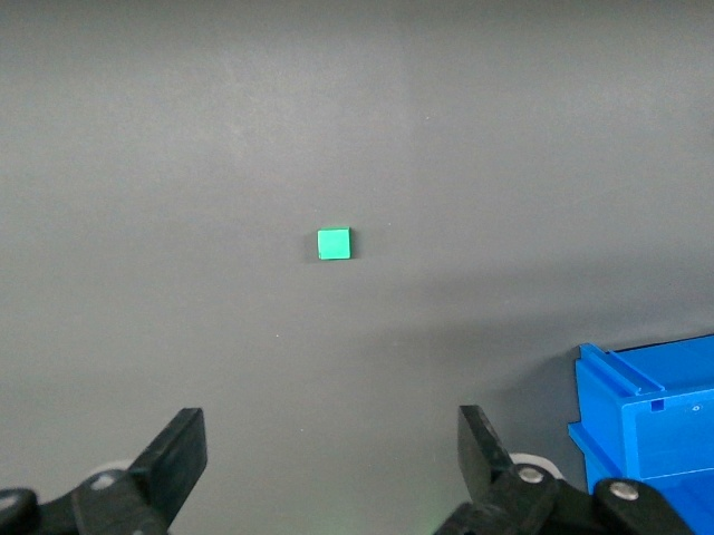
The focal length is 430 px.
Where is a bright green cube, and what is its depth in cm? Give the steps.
Pixel: (333, 240)
Edges: (334, 227), (334, 259)
Size in pixels = 259 - 227 = 32 px
Real size ~ 3.9 cm
Distance = focal length * real size / size in pixels = 430 * 3.9 / 32 = 52.4 cm
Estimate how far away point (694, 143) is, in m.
0.523
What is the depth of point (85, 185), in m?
0.549
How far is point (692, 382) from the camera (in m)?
0.460
